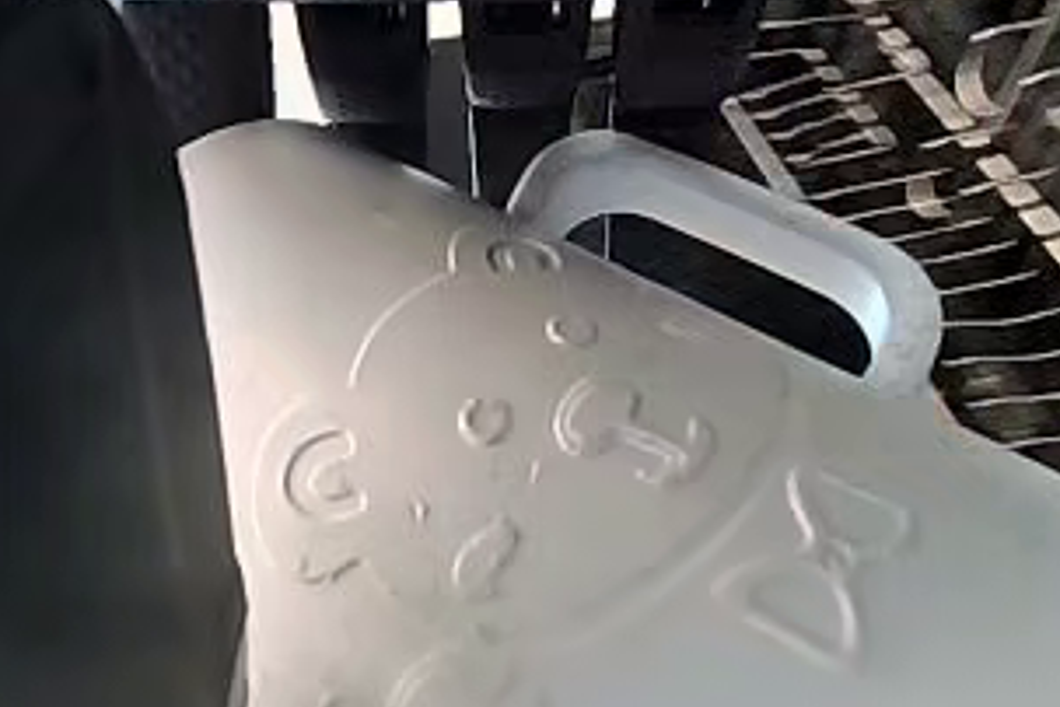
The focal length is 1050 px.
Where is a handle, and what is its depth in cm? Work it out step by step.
Location: (596, 173)
Edges: (538, 158), (939, 340)
Size in the image = sqrt((939 - 538)^2 + (340 - 158)^2) = 440 px
True size: about 5.1 cm
Depth = focal length * true size / size in the image = 1050 * 5.1 / 440 = 12.2 cm
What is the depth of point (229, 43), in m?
0.116
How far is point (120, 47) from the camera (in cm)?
6.2
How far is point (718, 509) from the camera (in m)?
0.081
